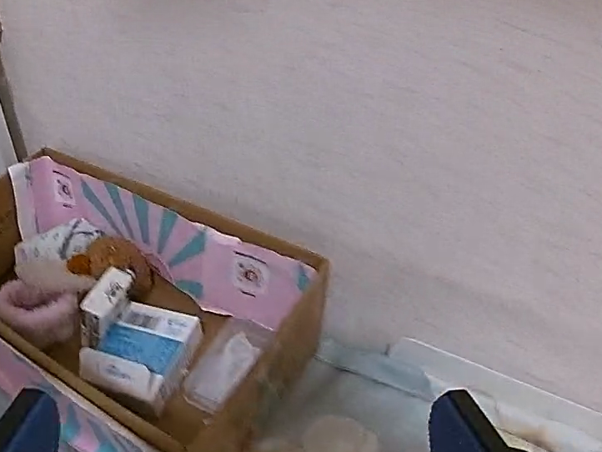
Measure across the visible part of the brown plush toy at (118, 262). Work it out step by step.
Real span ~ 6.0 cm
Endpoints: (86, 251), (154, 275)
Span in the image = sqrt((154 - 86)**2 + (275 - 251)**2) = 72 px
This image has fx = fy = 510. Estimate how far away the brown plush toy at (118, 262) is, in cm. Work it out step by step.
Depth = focal length * real span / span in the image = 510 * 6.0 / 72 = 42.5 cm
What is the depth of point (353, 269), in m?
0.337
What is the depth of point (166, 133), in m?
0.359
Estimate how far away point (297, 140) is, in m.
0.302
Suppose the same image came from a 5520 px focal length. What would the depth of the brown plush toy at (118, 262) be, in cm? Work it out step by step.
Depth = focal length * real span / span in the image = 5520 * 6.0 / 72 = 460.0 cm
